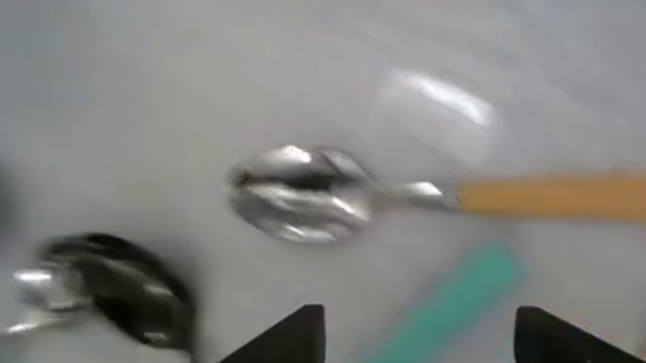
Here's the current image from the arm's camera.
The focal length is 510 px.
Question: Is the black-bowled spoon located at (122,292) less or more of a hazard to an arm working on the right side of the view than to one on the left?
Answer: Less

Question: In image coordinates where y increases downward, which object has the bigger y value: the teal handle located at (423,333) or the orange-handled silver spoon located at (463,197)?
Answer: The teal handle

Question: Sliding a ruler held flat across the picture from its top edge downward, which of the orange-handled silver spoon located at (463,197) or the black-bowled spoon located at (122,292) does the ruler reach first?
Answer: The orange-handled silver spoon

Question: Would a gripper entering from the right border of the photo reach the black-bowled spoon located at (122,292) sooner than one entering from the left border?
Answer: No

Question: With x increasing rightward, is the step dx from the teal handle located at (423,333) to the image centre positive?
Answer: No

